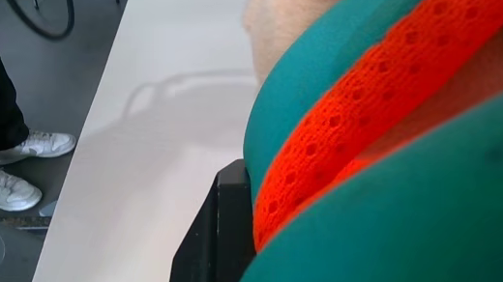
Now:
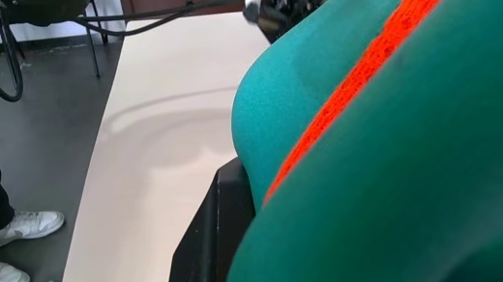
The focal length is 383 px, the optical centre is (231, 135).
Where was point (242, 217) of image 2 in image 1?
on the gripper
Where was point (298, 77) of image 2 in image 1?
moved
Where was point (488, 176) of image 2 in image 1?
on the gripper
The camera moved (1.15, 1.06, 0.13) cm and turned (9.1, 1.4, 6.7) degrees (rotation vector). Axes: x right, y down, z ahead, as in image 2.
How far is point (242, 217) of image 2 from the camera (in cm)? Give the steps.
Same point in image 1: it moves with the camera, so can't triangulate
Depth ~ 6.9 cm
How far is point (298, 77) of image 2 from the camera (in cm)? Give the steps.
Same point in image 1: it moved, so can't triangulate
Depth ~ 7.0 cm
